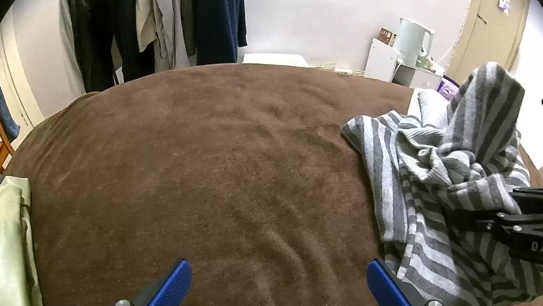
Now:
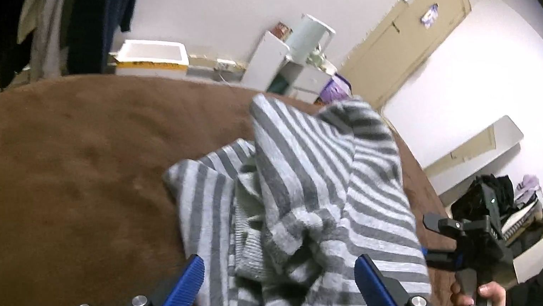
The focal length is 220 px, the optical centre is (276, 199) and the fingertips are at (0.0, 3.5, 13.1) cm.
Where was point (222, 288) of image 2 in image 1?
[402, 199]
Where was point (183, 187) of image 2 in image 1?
[363, 129]
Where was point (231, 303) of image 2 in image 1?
[410, 209]
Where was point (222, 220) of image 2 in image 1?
[394, 158]
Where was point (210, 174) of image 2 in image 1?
[380, 126]
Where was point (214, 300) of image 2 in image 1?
[396, 207]
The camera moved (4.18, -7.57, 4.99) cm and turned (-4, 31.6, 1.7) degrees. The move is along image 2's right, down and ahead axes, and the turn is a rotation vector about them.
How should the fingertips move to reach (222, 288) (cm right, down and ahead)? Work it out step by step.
Match in image 1: (402, 199)
Lens distortion: noticeable, but triangulation still works here
With the camera's turn undone = (402, 199) rotated by (4, -31.6, -1.7) degrees = (269, 183)
Shift in y = 183 - 288 = -105 px
Pixels from centre = 183 - 199 = -16 px
Depth = (focal length × move down - pixels from centre × move ahead) / shift = (220 × (-7.57) - (-16) × 4.99) / (-105) = (-1665.4 - (-79.84)) / (-105) = -1585.56 / (-105) = 15.1 cm
Right of the camera ≈ -4.0 cm
Down from the camera ≈ 6.6 cm
Offset = (right, down, depth) - fingertips = (-4.0, 6.6, 15.1) - (0.0, 3.5, 13.1) = (-4.0, 3.1, 2.0) cm
Would closing now pinch that exact spot? no
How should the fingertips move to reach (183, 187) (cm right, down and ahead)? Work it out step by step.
Match in image 1: (363, 129)
Lens distortion: too large to triangulate
Estimated depth ≈ 16.8 cm
Right of the camera ≈ -7.6 cm
Down from the camera ≈ -1.0 cm
Offset = (right, down, depth) - fingertips = (-7.6, -1.0, 16.8) - (0.0, 3.5, 13.1) = (-7.6, -4.5, 3.7) cm
Would closing now pinch that exact spot? no
